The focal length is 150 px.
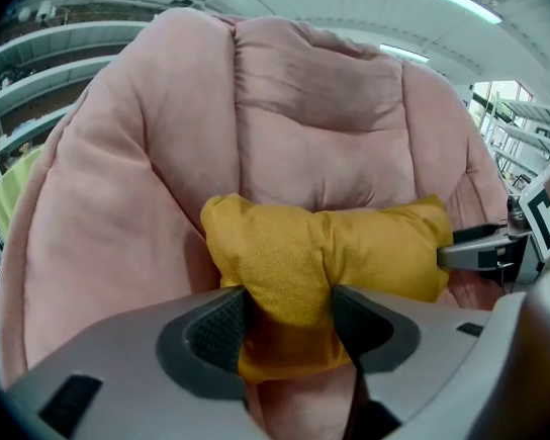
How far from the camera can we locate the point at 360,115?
0.207m

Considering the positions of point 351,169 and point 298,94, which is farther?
point 351,169

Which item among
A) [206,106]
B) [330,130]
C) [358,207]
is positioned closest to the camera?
[206,106]

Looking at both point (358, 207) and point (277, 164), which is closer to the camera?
point (277, 164)

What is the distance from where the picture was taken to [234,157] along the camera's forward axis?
170 mm

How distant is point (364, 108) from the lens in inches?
7.84

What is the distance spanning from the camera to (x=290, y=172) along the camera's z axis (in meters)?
0.203

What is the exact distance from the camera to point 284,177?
0.201 m

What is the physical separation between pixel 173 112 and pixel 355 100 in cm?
25.9

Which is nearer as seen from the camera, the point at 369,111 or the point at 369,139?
the point at 369,111

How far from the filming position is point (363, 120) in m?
0.214

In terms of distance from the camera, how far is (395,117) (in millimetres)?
210

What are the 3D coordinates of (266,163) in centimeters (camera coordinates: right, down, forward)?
(-1.2, -7.5, 19.5)

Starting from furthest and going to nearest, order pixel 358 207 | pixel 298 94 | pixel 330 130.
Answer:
1. pixel 358 207
2. pixel 330 130
3. pixel 298 94

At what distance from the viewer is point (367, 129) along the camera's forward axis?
0.743 ft

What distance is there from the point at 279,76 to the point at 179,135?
16.6 centimetres

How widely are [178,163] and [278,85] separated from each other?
17.5cm

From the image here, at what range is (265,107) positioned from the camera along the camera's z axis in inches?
7.41

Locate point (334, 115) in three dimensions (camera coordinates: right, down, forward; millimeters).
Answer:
(95, -172, 208)

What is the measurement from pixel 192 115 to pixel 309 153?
159 millimetres

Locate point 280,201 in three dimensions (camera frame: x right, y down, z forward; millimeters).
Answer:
(7, -25, 206)

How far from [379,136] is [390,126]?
3.5cm

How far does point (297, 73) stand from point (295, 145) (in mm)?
111
